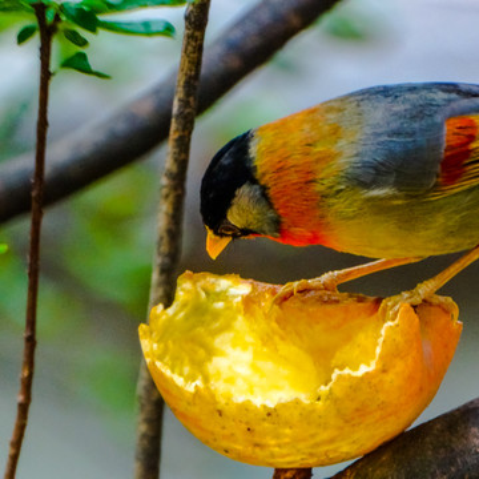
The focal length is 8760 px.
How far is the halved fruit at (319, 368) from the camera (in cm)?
217.4
